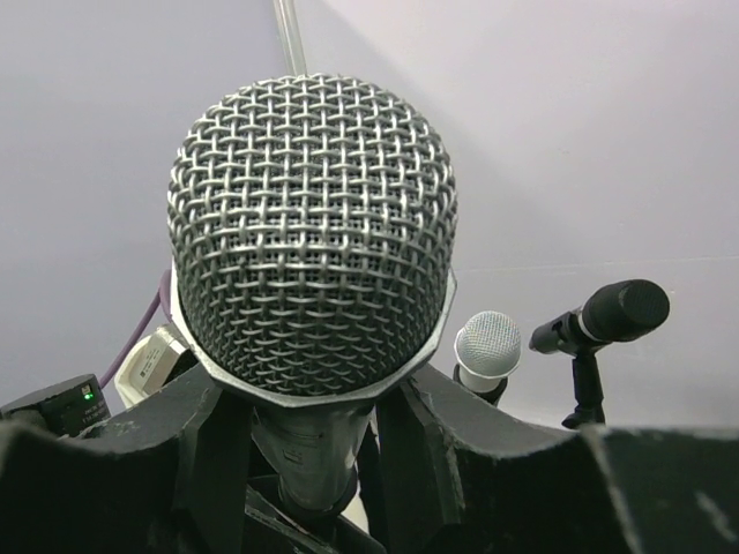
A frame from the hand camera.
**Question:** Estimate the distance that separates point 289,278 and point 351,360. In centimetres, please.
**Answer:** Around 1.7 centimetres.

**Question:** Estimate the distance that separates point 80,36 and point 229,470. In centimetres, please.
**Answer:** Around 88.4 centimetres.

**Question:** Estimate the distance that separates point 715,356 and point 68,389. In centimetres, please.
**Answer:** Around 67.7 centimetres.

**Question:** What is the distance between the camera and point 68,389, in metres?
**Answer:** Around 0.286 metres.

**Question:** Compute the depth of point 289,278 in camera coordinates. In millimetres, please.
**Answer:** Around 67 millimetres.

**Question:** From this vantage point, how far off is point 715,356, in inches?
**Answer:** Around 24.5 inches.

